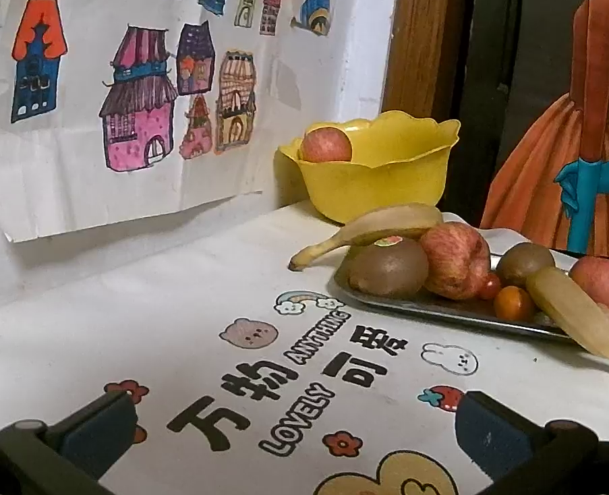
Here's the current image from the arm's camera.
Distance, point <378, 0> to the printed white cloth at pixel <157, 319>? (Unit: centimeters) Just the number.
62.9

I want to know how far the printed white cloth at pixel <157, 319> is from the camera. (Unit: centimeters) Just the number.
31.2

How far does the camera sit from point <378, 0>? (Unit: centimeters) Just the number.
71.4

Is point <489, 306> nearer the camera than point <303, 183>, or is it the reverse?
point <489, 306>

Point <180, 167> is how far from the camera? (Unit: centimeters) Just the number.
41.9

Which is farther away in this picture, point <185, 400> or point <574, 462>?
point <185, 400>

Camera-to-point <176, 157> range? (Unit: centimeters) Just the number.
41.3

